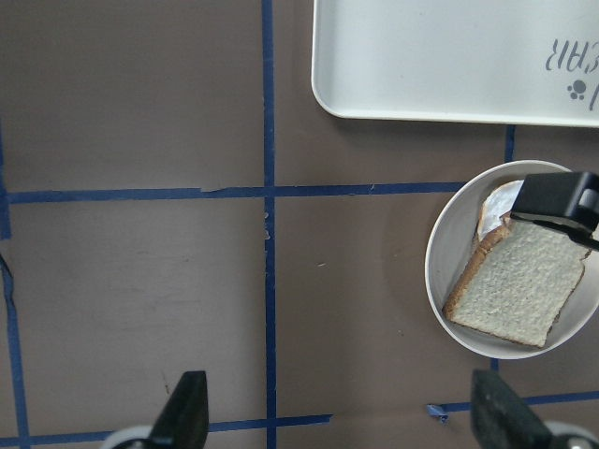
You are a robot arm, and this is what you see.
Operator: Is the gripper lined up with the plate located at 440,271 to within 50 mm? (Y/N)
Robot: N
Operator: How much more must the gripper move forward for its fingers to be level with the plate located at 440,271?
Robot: 282 mm
